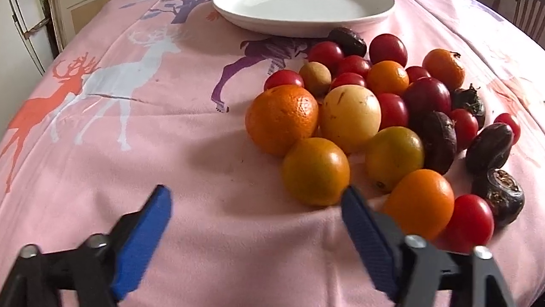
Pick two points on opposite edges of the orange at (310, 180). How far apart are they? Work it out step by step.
Actual size ≈ 3.6 cm
Opposite edges: (298, 201), (333, 143)
Size in pixels = √((333 - 298)² + (201 - 143)²) = 68 px
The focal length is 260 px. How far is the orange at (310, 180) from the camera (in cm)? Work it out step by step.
Depth = focal length · actual size / size in pixels = 260 · 3.6 / 68 = 13.8 cm
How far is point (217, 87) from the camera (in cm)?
23.6
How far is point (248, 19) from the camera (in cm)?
26.3
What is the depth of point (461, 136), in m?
0.139
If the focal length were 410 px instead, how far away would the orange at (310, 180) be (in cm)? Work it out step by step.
Depth = focal length · actual size / size in pixels = 410 · 3.6 / 68 = 21.7 cm
